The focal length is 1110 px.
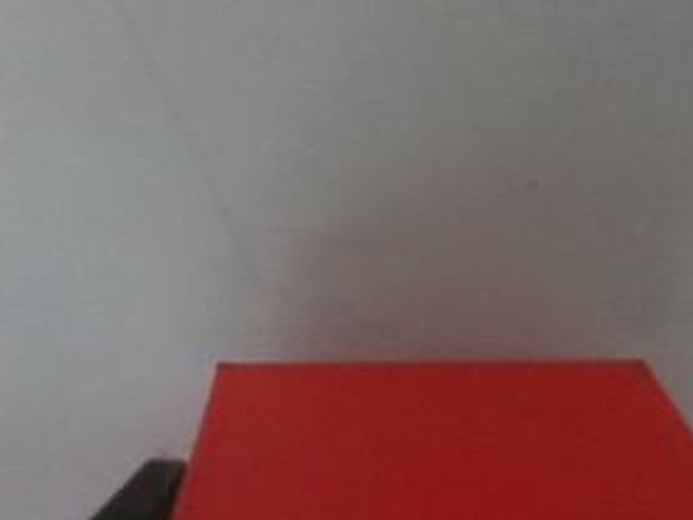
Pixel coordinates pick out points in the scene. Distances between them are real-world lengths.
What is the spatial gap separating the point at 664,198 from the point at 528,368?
26 millimetres

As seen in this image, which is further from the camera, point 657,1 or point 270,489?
point 657,1

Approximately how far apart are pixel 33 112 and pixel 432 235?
1.92 inches

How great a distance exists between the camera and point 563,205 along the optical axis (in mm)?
134

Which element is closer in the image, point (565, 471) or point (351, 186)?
point (565, 471)

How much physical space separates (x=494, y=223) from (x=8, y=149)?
0.189 feet

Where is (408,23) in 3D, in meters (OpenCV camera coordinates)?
(0.007, -0.027, 0.128)

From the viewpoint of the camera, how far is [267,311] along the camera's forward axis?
136mm

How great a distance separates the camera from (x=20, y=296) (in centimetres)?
13.5

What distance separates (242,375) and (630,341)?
1.90 inches

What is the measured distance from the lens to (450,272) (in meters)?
0.136

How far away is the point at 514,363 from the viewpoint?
135 mm

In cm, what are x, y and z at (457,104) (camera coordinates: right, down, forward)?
(1.3, -1.8, 13.1)

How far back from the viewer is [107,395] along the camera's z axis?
139 mm

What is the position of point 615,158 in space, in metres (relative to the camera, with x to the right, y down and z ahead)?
(0.032, -0.012, 0.133)

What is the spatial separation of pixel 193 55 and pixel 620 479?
66 millimetres

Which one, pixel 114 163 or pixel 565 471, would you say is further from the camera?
pixel 114 163

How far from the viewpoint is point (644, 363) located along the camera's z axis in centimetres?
13.7

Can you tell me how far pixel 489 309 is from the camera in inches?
5.39

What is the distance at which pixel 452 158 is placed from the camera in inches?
5.20
